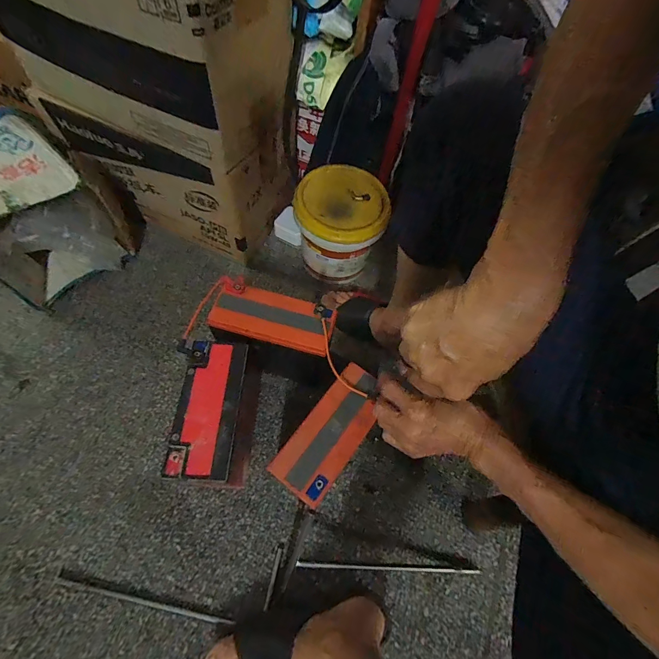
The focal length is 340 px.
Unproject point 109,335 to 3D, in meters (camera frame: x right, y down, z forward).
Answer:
(-0.420, 0.011, 0.657)

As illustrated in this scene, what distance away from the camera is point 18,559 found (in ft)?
1.626

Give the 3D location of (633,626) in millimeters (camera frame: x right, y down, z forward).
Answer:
(213, 208, 241)

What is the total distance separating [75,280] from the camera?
70.4 centimetres

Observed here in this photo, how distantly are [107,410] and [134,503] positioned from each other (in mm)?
165

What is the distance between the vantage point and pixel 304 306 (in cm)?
52.2

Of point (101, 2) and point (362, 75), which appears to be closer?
point (101, 2)

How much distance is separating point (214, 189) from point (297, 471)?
46.9 cm

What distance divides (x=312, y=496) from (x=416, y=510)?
251 mm

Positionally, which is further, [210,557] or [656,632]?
[210,557]

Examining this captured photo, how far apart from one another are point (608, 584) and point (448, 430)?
15.2cm

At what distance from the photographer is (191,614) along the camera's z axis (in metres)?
0.479

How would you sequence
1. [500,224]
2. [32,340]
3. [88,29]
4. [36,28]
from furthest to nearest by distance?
[32,340]
[36,28]
[88,29]
[500,224]

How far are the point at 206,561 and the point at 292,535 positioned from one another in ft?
0.423

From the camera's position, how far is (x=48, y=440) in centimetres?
57.1

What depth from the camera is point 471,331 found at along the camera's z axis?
22.8 cm

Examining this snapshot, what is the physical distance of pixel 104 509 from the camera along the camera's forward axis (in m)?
0.530

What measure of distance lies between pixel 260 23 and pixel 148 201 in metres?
0.400

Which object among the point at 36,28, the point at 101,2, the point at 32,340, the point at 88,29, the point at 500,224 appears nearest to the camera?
the point at 500,224

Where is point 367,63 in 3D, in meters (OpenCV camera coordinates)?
(0.062, -0.428, 0.553)

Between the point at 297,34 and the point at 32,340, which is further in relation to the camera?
the point at 32,340

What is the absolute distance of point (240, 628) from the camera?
0.451m

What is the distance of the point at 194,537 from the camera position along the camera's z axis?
1.716 ft
